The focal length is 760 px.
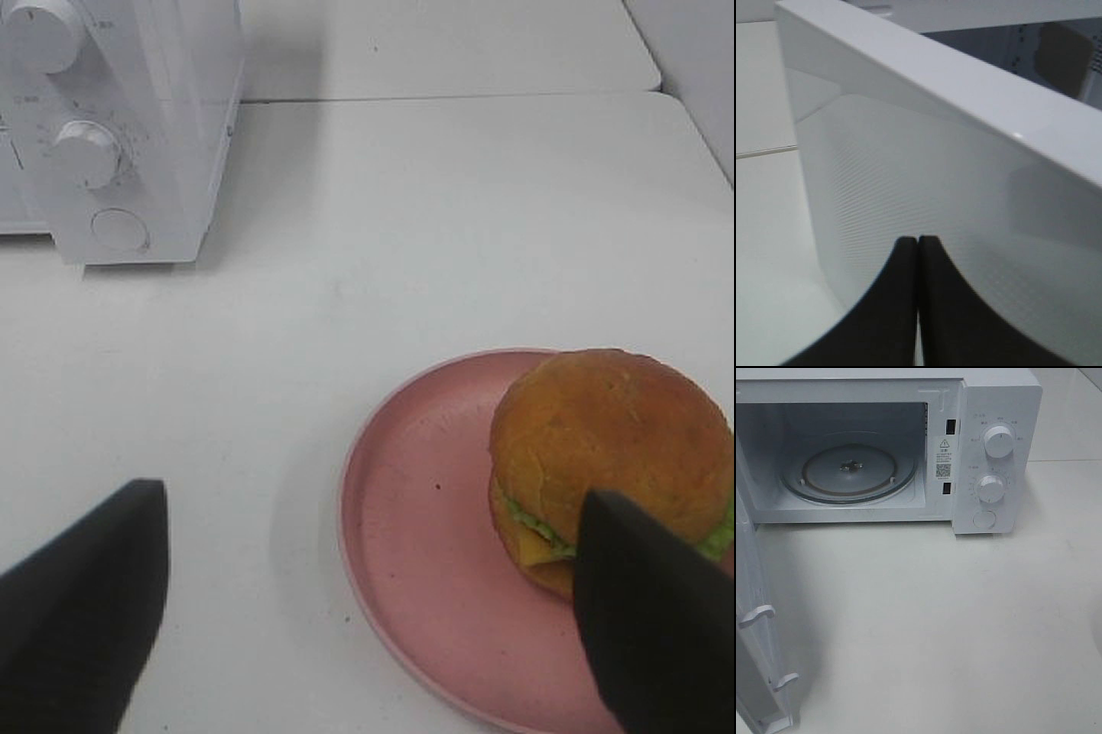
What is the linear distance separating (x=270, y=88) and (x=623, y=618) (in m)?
0.672

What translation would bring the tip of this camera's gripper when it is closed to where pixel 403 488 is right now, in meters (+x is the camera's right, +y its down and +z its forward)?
(0.016, 0.036, 0.274)

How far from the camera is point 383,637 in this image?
13.14 inches

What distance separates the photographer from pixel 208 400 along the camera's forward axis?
0.457 meters

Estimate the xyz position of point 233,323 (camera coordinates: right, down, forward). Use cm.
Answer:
(-8.7, -2.9, 49.9)

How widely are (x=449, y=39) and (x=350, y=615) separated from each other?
1.940ft

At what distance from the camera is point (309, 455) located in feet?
1.398

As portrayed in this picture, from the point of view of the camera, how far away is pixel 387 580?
1.193 ft

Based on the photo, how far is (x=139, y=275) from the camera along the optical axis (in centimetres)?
53.8

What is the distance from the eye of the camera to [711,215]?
1.803 feet

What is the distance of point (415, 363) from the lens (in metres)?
0.467

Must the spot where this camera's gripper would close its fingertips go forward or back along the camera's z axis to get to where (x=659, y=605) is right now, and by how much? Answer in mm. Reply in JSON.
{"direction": "back", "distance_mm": 22}

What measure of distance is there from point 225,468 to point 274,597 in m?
0.082

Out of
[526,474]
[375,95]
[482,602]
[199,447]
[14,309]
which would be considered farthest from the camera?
[375,95]

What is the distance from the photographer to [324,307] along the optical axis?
50.4 cm

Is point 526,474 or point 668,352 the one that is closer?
point 526,474

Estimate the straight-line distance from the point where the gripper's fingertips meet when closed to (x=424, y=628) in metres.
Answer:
0.245

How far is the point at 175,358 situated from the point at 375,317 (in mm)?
129

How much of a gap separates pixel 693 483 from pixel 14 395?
0.383m

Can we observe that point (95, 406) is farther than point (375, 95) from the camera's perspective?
No

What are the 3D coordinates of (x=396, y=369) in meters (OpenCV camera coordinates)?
(0.018, 0.001, 0.465)

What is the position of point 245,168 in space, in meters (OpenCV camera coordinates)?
(-0.099, -0.161, 0.617)

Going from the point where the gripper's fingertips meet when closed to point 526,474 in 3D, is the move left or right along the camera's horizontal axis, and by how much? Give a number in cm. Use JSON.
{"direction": "right", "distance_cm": 5.4}

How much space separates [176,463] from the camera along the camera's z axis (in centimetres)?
42.7

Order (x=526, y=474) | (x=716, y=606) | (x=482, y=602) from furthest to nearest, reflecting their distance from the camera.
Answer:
1. (x=482, y=602)
2. (x=526, y=474)
3. (x=716, y=606)

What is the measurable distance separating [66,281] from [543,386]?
37.9 cm

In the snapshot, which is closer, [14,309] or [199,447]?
[199,447]
